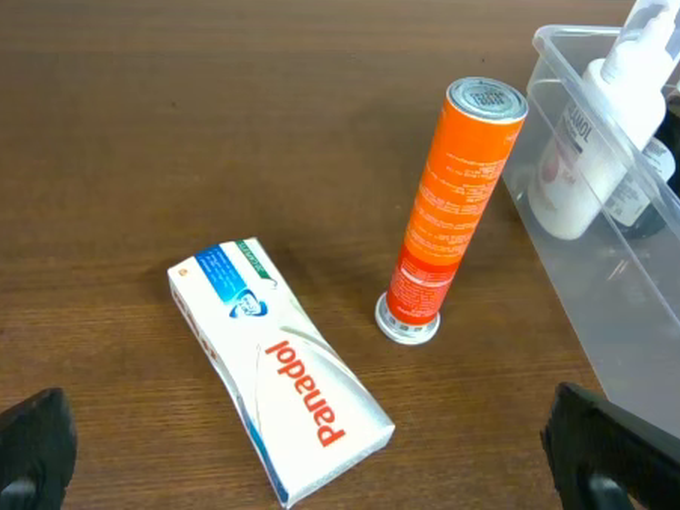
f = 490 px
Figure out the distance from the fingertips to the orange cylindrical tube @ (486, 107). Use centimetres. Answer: That's about 11.6 cm.
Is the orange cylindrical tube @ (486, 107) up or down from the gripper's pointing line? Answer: Shift up.
